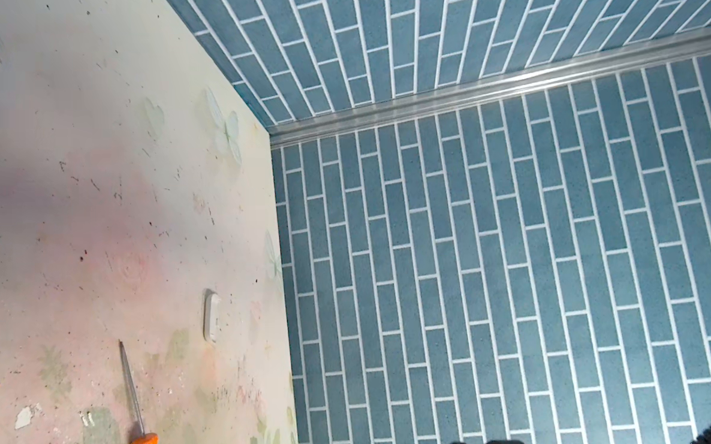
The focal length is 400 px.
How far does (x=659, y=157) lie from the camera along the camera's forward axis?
0.768m

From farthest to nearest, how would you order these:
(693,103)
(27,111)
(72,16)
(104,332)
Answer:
(693,103)
(72,16)
(104,332)
(27,111)

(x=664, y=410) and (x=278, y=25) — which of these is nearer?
(x=278, y=25)

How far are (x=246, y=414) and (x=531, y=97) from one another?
73.1 cm

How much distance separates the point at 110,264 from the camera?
30.8cm

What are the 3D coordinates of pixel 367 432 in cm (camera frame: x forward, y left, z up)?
(74.3, -2.1, -38.2)

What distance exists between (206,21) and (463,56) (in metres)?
0.421

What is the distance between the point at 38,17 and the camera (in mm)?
287

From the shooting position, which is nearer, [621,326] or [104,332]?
[104,332]

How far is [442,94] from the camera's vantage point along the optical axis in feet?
2.713

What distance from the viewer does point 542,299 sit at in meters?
0.746

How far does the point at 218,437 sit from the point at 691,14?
0.921 meters

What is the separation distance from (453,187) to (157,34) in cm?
55.9

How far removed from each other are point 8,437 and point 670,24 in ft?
3.237

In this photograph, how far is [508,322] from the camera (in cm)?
74.7

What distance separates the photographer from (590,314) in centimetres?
73.0

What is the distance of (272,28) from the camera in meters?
0.599

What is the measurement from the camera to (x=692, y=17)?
0.739 m

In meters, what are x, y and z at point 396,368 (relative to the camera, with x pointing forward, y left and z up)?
(0.759, -0.077, -0.267)

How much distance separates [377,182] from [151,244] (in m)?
0.532

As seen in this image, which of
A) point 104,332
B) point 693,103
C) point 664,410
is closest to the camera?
point 104,332

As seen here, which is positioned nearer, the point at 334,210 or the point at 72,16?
the point at 72,16

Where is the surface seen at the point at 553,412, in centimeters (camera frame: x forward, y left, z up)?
(70.6, -34.8, -31.8)
